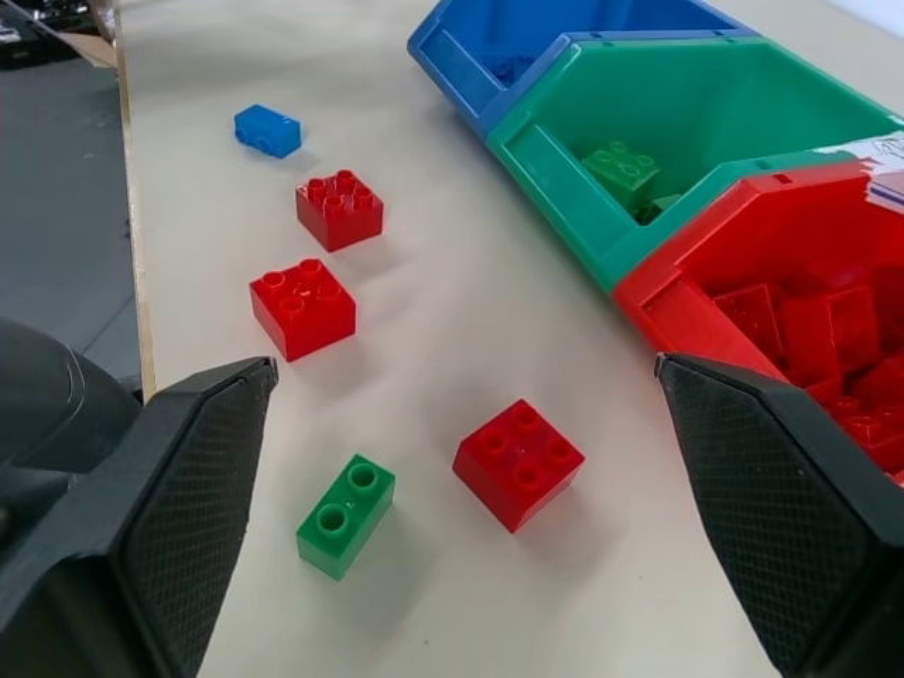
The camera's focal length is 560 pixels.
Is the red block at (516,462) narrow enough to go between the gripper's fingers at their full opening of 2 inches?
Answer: yep
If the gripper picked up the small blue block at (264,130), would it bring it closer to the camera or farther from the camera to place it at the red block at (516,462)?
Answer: closer
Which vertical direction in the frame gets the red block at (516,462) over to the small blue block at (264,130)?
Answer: up
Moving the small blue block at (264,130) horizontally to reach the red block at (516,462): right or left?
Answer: right
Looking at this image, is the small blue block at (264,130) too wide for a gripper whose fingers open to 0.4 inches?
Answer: yep
